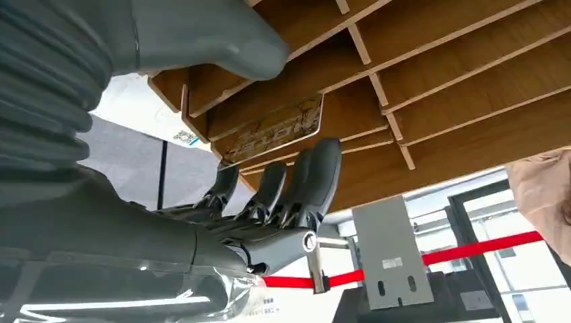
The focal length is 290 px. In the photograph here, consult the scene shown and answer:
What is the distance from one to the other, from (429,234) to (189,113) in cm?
382.8

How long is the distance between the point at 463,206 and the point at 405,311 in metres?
2.60

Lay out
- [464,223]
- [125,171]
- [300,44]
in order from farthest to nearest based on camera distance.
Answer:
[464,223] > [125,171] > [300,44]

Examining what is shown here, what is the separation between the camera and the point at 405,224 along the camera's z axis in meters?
1.01

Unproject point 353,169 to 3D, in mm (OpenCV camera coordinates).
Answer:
(48, 4, 206)

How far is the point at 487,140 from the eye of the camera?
16.7cm

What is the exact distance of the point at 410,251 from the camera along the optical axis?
971mm

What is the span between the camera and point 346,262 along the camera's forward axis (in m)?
3.73

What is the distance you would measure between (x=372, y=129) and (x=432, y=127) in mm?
33

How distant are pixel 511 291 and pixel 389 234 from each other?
262.3 cm

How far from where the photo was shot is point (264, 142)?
5.61 inches

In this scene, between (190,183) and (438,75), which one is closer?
(438,75)

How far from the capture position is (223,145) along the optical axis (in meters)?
0.18

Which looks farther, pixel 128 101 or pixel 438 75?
pixel 128 101

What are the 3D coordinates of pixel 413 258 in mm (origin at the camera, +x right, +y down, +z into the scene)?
(419, 315, 958)

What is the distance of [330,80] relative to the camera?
0.476 ft

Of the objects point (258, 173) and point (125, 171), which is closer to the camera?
point (258, 173)

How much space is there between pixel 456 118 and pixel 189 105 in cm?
14.8

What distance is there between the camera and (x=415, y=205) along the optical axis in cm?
320.2

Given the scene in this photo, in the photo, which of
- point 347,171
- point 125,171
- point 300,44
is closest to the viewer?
point 300,44

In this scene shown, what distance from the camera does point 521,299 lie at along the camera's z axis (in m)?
2.66

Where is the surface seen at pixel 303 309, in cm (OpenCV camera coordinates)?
(17.2, 147.7, 292.6)

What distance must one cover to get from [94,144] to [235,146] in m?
1.79
